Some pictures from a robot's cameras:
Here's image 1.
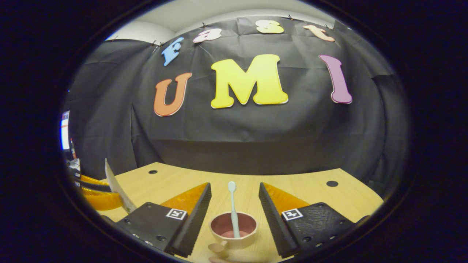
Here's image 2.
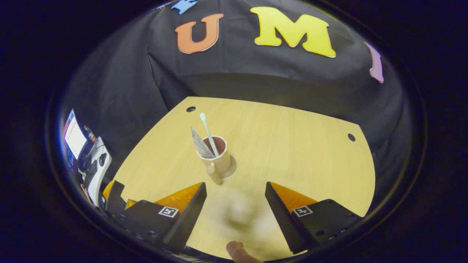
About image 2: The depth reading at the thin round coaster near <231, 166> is 35.6 cm.
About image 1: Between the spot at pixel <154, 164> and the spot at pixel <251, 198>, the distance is 64.1 cm.
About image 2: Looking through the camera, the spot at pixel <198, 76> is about 56.2 cm away.
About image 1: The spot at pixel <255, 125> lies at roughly 49.9 cm from the camera.
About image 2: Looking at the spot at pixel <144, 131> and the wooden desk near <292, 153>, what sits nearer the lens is the wooden desk near <292, 153>.
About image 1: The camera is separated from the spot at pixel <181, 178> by 46.7 cm.
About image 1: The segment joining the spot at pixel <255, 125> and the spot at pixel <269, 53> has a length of 44.3 cm.
